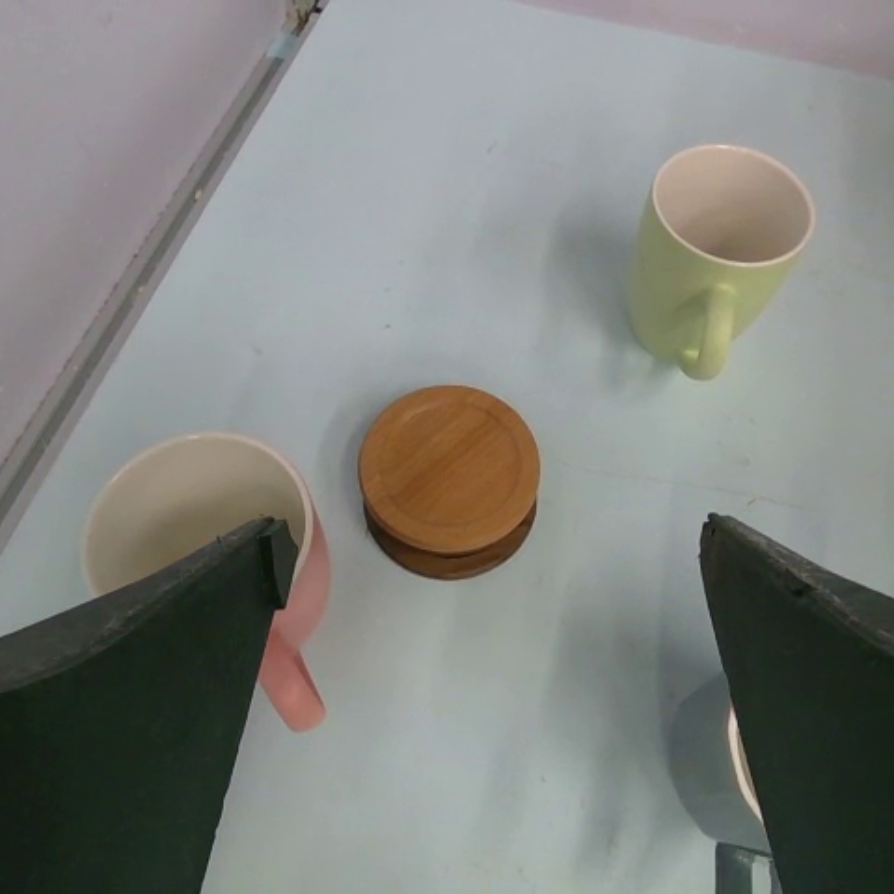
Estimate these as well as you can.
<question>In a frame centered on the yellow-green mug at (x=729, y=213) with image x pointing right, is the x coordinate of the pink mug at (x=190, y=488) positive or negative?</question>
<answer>negative</answer>
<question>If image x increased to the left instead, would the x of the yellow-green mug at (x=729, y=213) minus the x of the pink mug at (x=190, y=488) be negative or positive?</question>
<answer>negative</answer>
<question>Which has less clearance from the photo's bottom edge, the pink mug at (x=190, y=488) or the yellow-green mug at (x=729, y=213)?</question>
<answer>the pink mug</answer>
